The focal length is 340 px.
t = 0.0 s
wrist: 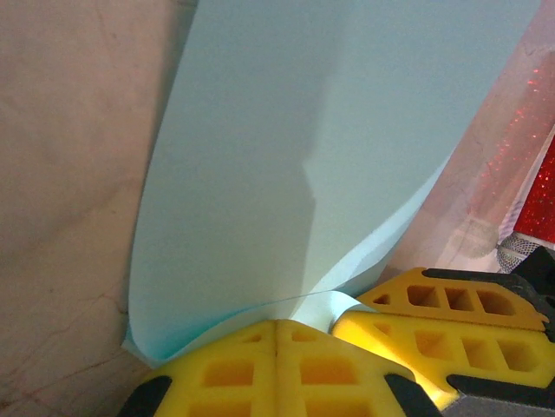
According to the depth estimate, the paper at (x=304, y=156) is 3 inches from the camera.
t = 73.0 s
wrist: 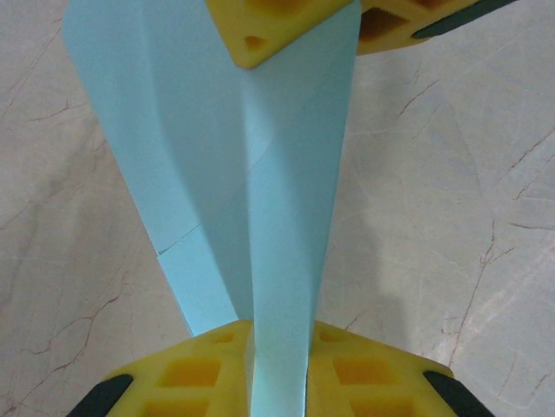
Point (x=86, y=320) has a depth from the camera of 5 inches.
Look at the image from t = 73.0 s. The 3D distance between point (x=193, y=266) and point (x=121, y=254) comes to 1 inch.
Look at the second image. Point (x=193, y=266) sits 4 inches from the camera.
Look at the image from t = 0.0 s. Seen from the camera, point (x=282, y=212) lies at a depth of 3 inches.
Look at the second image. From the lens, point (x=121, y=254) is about 5 inches away.
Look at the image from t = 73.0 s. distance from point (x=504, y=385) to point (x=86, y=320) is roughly 5 inches
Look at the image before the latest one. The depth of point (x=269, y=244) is 3 inches.
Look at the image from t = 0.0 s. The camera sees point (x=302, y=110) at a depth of 3 inches.
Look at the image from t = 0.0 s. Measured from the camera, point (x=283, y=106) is 3 inches away.
